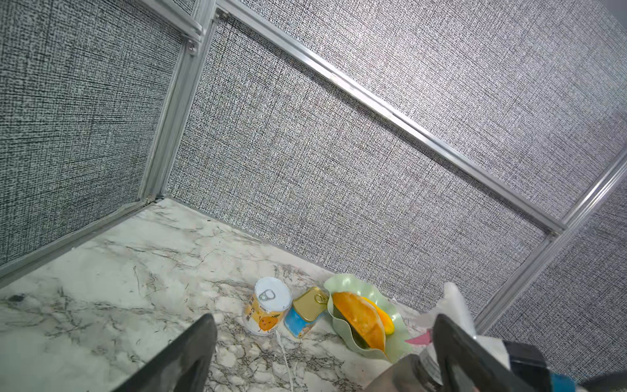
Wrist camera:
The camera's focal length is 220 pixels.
### How far off is the surface at (131, 161) from whoever took this picture?
approximately 49.6 cm

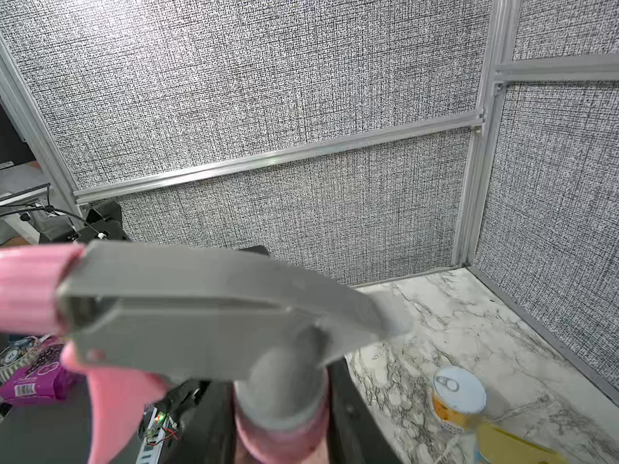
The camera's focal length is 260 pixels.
### How far off is the surface at (564, 120) from whoever took this picture?
approximately 52.3 cm

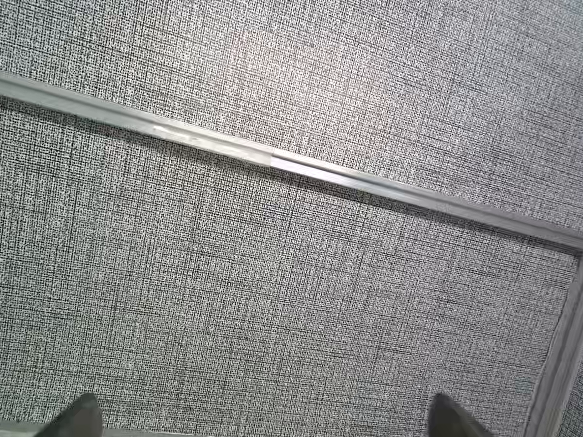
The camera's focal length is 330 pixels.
### How far off is the surface at (259, 319) from whoever took this picture?
approximately 57.0 cm

